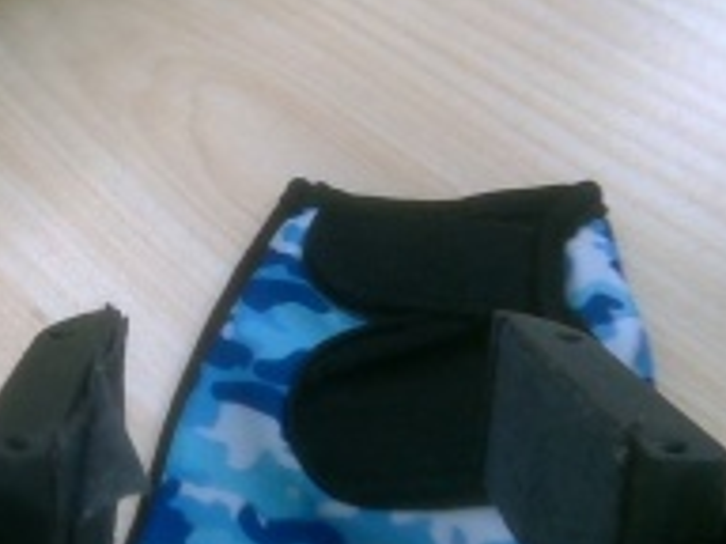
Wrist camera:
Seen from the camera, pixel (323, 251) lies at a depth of 163 millimeters.
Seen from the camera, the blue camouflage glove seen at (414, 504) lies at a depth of 142 millimeters.
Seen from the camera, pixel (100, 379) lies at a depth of 86 millimeters.
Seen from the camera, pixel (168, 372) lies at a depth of 161 millimeters.
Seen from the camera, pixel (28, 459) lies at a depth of 66 millimeters.
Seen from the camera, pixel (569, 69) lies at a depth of 217 millimeters.
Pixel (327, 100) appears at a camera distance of 204 millimeters.
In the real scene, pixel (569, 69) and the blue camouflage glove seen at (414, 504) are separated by 124 millimeters, point to point.
